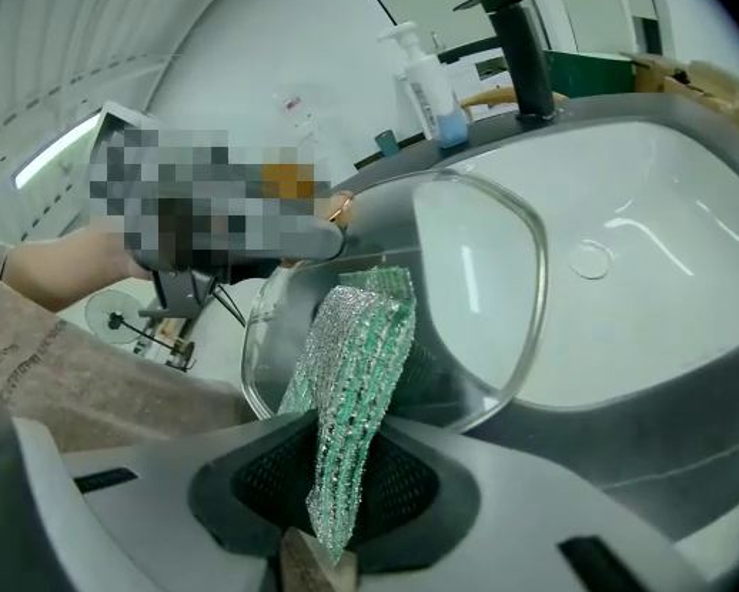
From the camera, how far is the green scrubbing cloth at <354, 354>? I'd estimate 2.9 inches.
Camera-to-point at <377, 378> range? That's 2.8 inches.
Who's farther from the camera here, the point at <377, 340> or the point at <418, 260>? The point at <418, 260> is the more distant one.
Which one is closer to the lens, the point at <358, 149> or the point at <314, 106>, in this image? Pretty sure it's the point at <314, 106>.
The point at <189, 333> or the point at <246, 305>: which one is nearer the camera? The point at <246, 305> sits closer.
